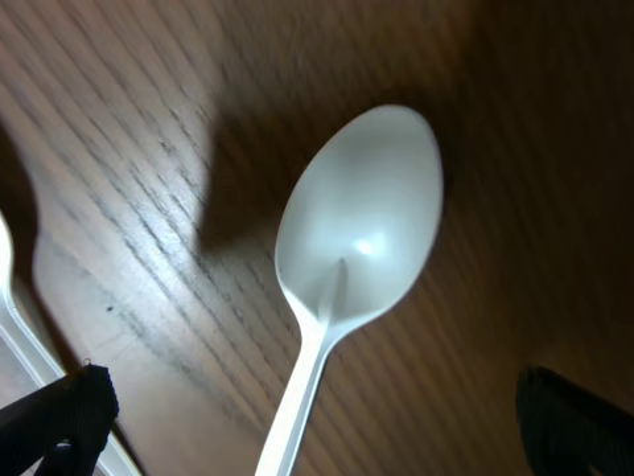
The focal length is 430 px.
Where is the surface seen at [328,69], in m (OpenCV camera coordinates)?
(0.003, -0.041, 0.104)

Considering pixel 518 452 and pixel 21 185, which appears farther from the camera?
pixel 518 452

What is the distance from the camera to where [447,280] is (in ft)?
0.415

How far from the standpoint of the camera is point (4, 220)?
118 millimetres

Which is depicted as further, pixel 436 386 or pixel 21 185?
pixel 436 386

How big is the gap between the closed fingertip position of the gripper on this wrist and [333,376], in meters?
0.046

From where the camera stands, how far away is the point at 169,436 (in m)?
0.150

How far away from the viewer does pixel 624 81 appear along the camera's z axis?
105 mm

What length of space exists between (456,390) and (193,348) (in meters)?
0.087

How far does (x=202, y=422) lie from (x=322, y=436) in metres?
0.042

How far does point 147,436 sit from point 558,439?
13.0cm

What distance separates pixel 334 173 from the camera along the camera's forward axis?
0.108 metres

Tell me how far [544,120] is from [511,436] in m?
0.107

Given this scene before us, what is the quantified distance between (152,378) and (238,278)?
0.159 feet

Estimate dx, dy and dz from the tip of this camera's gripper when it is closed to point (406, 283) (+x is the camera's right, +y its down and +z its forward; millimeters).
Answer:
(27, -21, 24)

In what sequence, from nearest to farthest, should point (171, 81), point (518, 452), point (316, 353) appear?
point (171, 81) → point (316, 353) → point (518, 452)

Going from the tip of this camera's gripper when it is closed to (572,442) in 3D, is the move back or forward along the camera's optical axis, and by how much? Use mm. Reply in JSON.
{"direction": "back", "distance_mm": 20}

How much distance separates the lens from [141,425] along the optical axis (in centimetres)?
14.8

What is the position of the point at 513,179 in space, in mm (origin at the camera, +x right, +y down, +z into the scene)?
(52, -16, 114)

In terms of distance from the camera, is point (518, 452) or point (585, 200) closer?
point (585, 200)

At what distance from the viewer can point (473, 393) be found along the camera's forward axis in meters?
0.142

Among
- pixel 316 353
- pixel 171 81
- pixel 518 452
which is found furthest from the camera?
pixel 518 452

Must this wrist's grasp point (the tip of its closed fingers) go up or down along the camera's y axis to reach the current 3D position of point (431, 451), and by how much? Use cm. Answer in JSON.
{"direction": "down", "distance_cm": 4.2}

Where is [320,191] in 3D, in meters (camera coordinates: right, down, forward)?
(0.001, -0.012, 0.110)

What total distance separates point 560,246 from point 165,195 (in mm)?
111

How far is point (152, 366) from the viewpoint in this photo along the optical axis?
0.137m

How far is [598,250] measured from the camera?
122 mm
